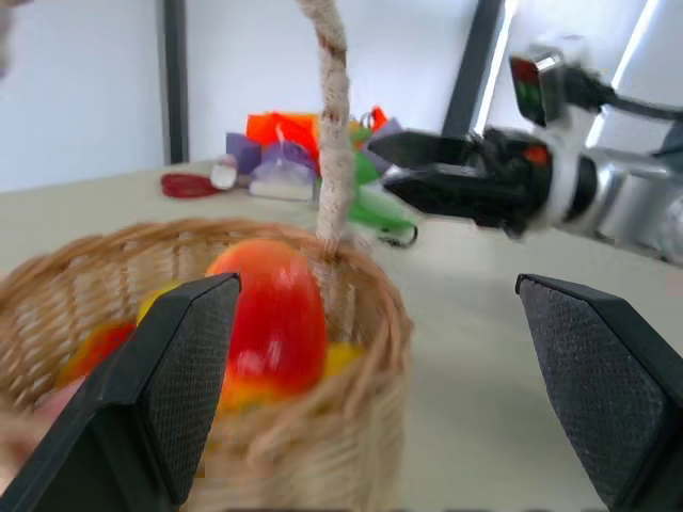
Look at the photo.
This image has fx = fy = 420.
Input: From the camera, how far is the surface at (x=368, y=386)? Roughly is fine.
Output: 15cm.
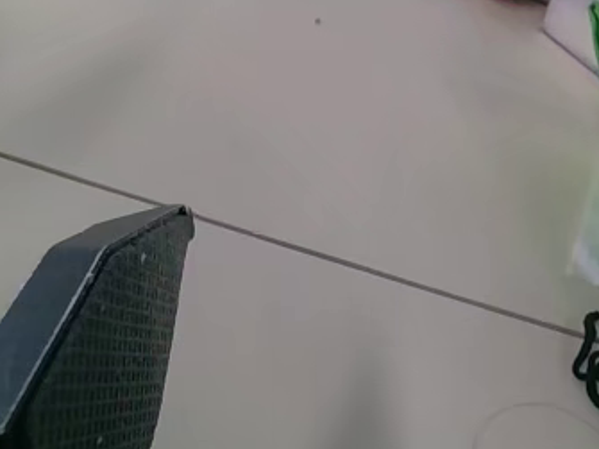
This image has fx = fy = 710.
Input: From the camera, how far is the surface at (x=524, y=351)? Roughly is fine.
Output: 19cm.
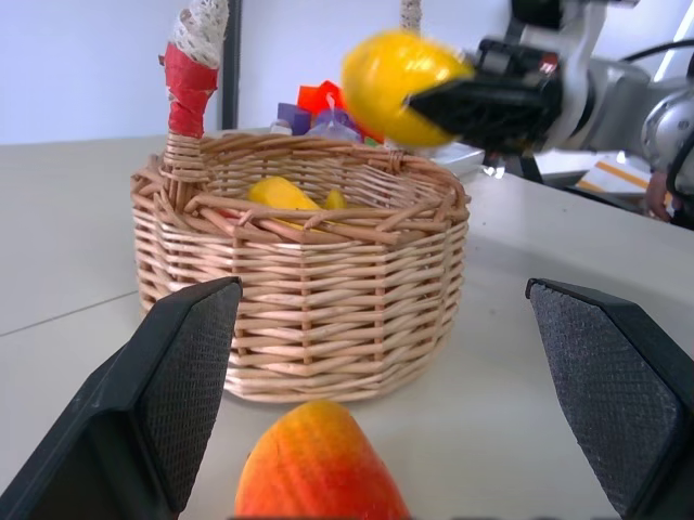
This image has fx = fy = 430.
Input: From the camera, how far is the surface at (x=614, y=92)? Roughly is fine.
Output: 26cm.
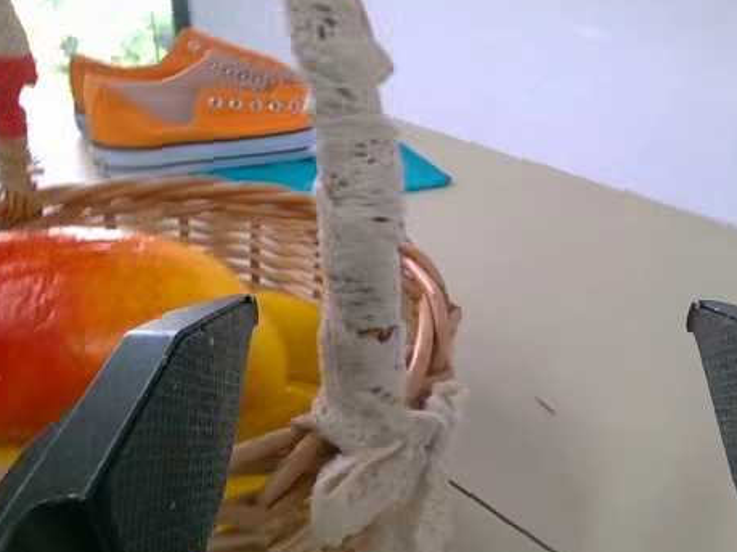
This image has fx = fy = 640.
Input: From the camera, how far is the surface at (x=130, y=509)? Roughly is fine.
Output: 6cm.
